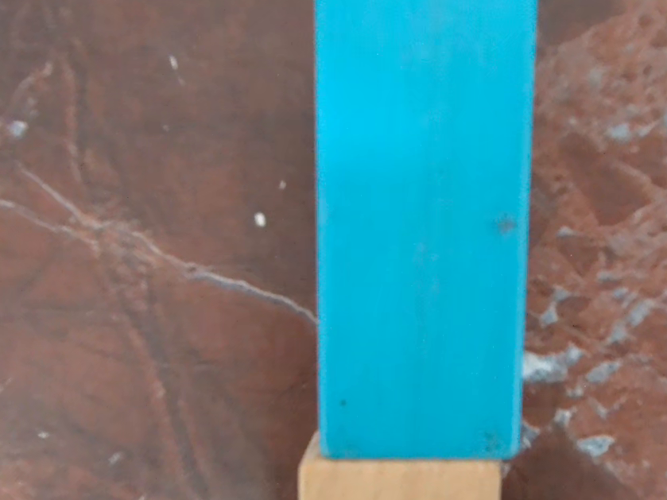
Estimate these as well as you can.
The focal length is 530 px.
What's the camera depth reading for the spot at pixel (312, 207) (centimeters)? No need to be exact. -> 9
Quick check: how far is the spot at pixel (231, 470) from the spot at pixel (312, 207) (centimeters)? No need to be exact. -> 4
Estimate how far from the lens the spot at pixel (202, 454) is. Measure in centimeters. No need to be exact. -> 10
